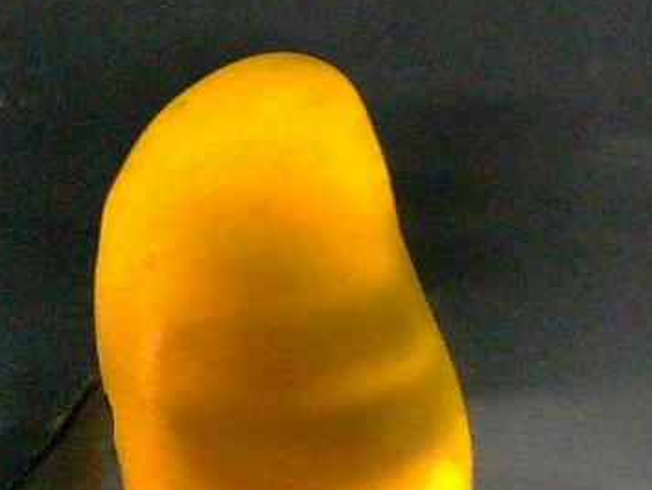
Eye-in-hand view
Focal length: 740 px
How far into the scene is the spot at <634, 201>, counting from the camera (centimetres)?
About 17.4 centimetres.
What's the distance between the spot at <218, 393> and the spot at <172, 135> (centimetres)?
About 4.5 centimetres.
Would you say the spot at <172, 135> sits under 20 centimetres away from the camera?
Yes.
